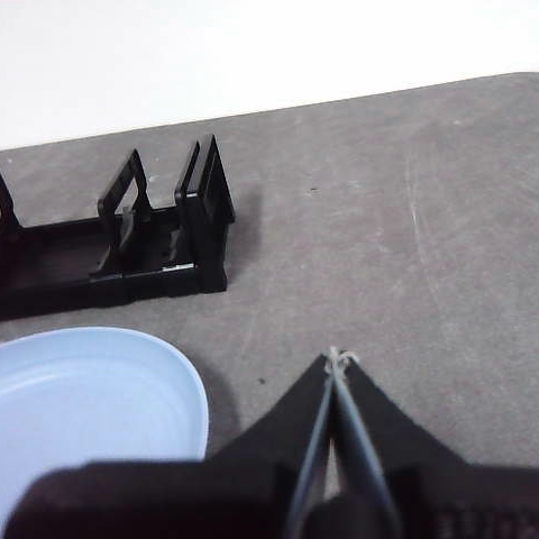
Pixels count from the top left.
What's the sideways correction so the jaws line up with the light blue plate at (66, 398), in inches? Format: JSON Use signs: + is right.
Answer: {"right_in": -6.2}
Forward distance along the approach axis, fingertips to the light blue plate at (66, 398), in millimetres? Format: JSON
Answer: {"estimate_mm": 143}
